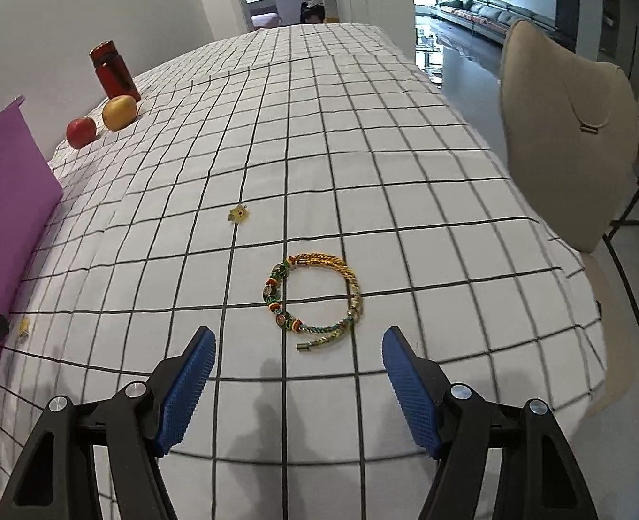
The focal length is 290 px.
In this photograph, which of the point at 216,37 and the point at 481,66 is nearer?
the point at 216,37

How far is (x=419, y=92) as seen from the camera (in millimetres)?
326

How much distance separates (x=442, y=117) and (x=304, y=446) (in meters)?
0.338

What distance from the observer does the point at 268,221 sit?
0.215 meters

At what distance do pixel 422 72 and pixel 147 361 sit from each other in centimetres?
52.8

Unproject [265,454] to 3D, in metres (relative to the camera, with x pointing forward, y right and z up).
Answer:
(0.123, -0.026, -0.101)

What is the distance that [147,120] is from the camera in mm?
394

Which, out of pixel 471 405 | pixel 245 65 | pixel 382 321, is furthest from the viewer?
pixel 245 65

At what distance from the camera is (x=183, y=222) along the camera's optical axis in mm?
227

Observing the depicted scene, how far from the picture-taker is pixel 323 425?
13.0 centimetres

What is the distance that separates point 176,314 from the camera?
17.6 cm

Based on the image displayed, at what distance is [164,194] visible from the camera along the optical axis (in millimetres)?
255

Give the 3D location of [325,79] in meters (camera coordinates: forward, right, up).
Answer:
(0.375, 0.013, 0.271)

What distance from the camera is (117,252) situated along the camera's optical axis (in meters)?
0.218

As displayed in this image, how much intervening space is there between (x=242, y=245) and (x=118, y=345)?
4.74 inches

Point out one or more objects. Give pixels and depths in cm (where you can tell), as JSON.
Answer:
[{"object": "desk", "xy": [391, 156], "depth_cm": 24.5}, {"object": "bracelet", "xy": [314, 302]}]

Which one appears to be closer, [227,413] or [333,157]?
[227,413]

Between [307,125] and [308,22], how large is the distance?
4.575 metres
